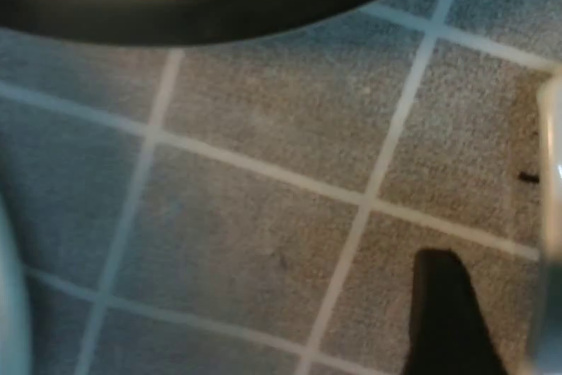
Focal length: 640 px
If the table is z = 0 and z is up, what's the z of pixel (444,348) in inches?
It's 2.3 inches up.
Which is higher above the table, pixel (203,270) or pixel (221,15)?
Pixel (221,15) is higher.
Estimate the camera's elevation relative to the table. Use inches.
It's 5.2 inches up.
